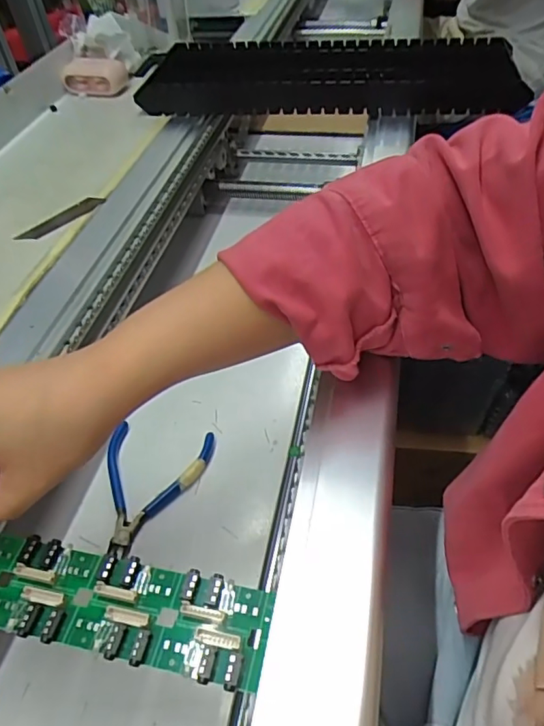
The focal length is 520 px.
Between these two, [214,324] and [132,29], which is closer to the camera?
[214,324]

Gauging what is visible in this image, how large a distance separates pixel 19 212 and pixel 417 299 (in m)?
0.390

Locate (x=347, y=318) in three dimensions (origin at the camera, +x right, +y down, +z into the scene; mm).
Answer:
(38, -23, 264)

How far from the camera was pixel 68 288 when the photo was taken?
15.61 inches

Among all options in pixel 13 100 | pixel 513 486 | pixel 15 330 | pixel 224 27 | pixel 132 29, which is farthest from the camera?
pixel 224 27

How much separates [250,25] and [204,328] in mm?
801

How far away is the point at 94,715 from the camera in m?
0.309

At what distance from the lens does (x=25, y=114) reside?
576 mm

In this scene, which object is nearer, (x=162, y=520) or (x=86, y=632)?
(x=86, y=632)

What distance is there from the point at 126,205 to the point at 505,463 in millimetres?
376

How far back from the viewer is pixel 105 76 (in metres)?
0.620

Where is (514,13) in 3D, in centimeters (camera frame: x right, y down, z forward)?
(50.8, -73.2, 109.7)

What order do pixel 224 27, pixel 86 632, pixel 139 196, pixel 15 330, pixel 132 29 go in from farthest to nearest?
pixel 224 27
pixel 132 29
pixel 139 196
pixel 15 330
pixel 86 632

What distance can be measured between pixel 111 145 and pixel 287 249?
1.315ft

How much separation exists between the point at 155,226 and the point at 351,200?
268mm

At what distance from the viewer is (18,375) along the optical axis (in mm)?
235

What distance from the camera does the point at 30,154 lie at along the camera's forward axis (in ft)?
1.733

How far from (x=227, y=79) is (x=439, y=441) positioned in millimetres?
677

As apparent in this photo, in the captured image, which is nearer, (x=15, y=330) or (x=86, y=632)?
(x=86, y=632)

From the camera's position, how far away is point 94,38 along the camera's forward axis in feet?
2.016

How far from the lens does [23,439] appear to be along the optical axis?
0.226m

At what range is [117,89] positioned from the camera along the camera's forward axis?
63.1cm

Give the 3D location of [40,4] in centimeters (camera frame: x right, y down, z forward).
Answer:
(-38.4, -59.4, 86.9)
